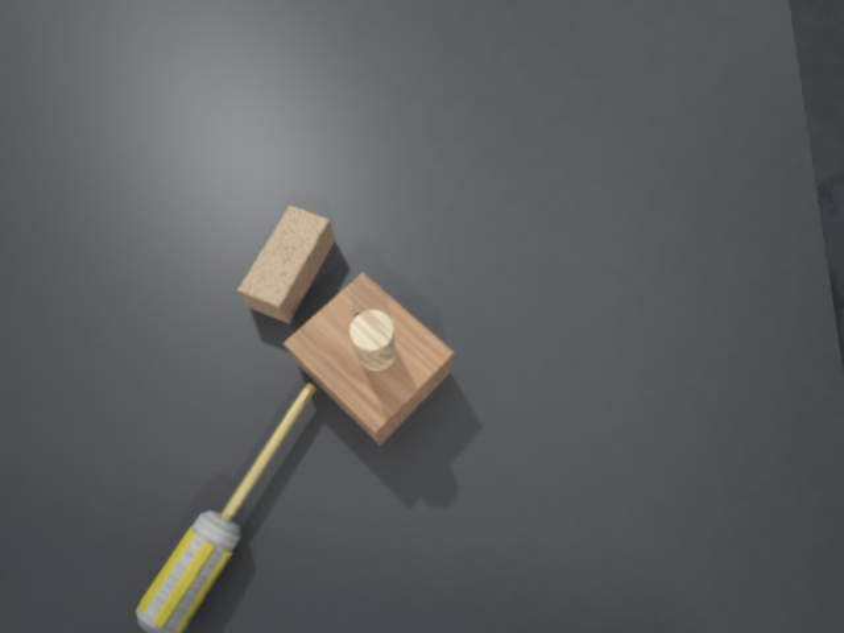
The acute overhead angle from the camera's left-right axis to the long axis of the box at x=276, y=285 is 68°.
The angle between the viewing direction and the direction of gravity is 23°.
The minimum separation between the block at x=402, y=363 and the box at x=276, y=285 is 0.8 in.
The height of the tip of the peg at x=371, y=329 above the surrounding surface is 1.2 in.
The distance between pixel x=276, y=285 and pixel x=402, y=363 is 3.4 in.
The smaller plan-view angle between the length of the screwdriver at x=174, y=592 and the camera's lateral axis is 61°.
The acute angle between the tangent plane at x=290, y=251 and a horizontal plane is 0°.
